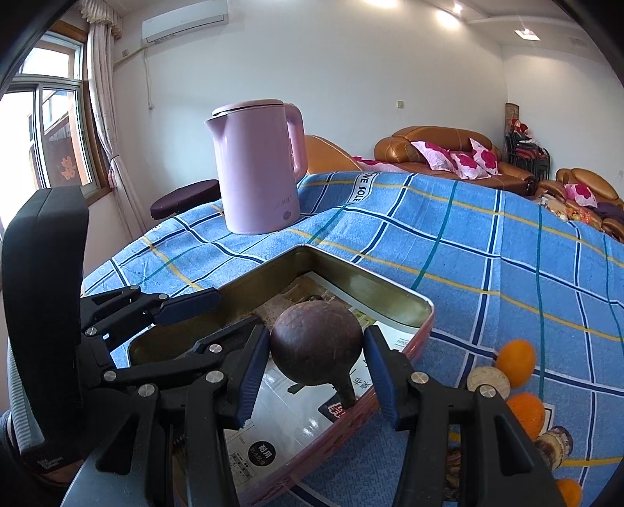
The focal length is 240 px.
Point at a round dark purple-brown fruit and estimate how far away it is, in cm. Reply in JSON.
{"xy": [316, 347], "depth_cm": 10.4}
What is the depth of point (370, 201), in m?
0.37
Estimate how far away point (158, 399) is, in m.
0.06
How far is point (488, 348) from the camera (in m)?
0.15
